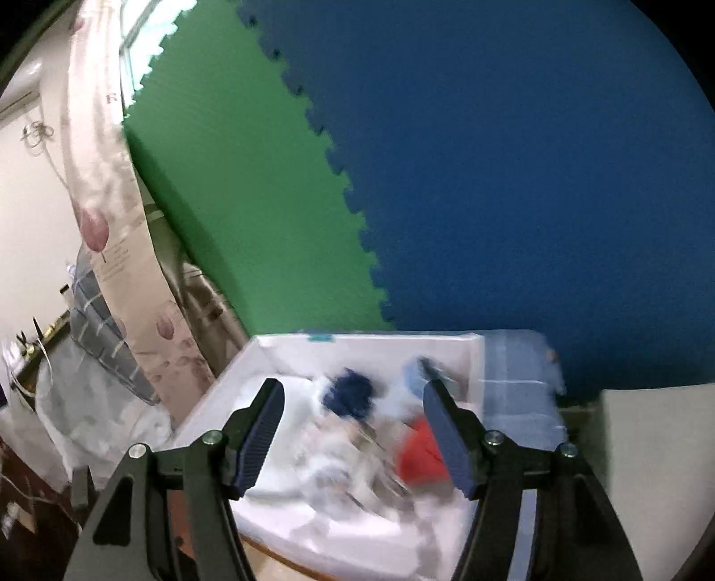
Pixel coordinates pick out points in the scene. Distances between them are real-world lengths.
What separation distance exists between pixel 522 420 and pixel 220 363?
0.852 meters

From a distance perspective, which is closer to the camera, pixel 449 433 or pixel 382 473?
pixel 449 433

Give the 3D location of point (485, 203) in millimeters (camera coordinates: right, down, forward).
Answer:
(181, -144, 325)

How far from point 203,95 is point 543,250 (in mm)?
657

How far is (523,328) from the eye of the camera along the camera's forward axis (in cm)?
40.9

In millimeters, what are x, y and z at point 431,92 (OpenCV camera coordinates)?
(96, -265, 248)

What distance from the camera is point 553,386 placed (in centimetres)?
29.0

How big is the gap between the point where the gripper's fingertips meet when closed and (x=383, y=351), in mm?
177

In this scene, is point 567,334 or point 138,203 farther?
point 138,203

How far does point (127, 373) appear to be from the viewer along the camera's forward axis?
2.467ft

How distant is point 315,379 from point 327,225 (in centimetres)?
27.2

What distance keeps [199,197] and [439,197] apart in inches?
22.66

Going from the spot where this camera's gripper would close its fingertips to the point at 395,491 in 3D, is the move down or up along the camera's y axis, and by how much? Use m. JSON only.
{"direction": "down", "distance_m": 0.106}

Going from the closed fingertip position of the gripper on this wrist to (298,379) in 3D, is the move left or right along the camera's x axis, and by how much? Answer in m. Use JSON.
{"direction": "left", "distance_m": 0.077}

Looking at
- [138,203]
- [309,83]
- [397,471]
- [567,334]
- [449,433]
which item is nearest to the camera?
[449,433]

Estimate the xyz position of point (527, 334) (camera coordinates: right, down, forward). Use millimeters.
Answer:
(269, 40, 360)

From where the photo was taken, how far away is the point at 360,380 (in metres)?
0.319

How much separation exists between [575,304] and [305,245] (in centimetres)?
50.6

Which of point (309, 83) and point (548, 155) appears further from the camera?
point (309, 83)

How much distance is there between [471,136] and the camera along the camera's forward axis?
271mm

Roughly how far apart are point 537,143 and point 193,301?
3.030 feet

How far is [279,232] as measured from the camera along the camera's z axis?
54.2 cm

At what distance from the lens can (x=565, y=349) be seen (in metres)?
0.383

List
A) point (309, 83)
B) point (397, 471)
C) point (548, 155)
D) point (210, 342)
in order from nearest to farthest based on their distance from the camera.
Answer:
point (397, 471), point (548, 155), point (309, 83), point (210, 342)

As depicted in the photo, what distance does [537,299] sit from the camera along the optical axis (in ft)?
1.203

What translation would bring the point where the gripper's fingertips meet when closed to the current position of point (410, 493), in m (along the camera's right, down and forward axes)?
(0.044, 0.108, 0.047)

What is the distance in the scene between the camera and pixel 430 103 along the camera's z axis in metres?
0.261
